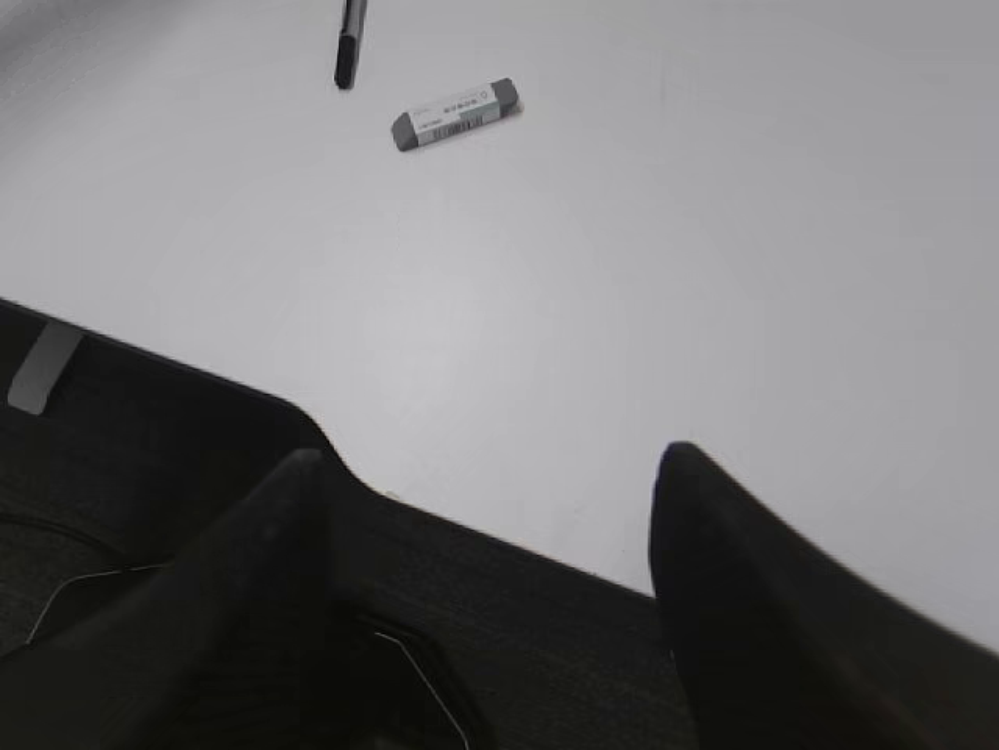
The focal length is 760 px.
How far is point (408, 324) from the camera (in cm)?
34.8
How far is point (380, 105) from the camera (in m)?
0.392
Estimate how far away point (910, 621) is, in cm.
7.4
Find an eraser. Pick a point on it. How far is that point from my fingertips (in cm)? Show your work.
Where the fingertips would meet: pixel (495, 506), depth ≈ 12.1 cm
Eraser: pixel (455, 113), depth ≈ 37.6 cm
Forward = object depth - fingertip depth = 37.6 - 12.1 = 25.5 cm
Right of the fingertips ≈ -2.2 cm
Down from the fingertips ≈ -13.9 cm
Straight-line distance = √(forward² + right² + down²) = √(25.5² + (-2.2)² + (-13.9)²) = 29.1 cm
